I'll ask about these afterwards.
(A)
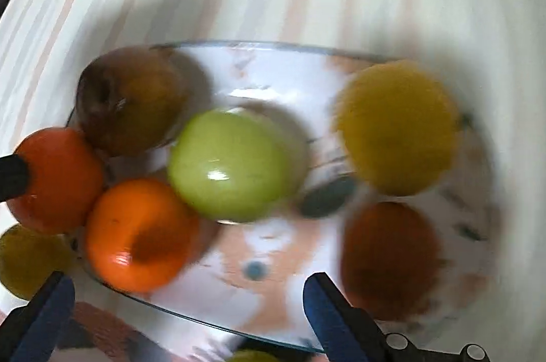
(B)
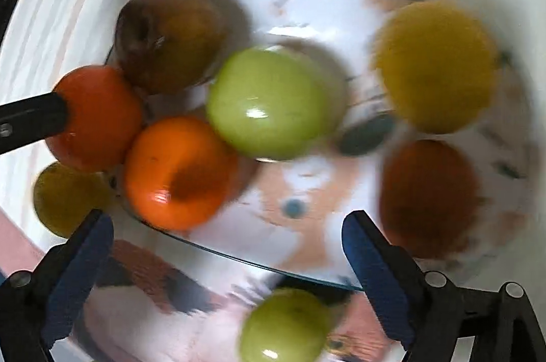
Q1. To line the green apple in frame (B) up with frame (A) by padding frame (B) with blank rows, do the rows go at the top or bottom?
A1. top

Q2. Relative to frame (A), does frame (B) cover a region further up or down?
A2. down

